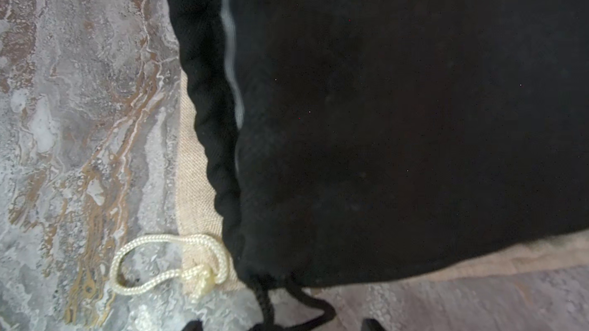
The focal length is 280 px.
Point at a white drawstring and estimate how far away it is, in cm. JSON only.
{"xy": [204, 276], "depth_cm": 13.6}
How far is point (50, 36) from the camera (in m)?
0.201
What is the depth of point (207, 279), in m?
0.135
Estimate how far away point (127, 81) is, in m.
0.181
